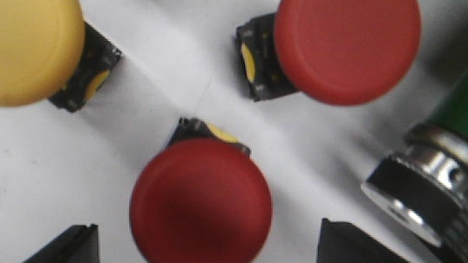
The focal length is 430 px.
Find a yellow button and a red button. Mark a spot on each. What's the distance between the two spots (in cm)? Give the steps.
Yellow button: pixel (7, 29), depth: about 10.3 cm
Red button: pixel (200, 205), depth: about 11.2 cm
Difference in the image plane: about 6.3 cm
Depth difference = 11.2 - 10.3 = 0.9 cm
Straight-line distance = sqrt(difference in the image plane^2 + depth difference^2) = sqrt(6.3^2 + 0.9^2) = 6.4 cm
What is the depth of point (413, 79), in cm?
18.8
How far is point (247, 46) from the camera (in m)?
0.145
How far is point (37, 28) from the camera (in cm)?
10.3
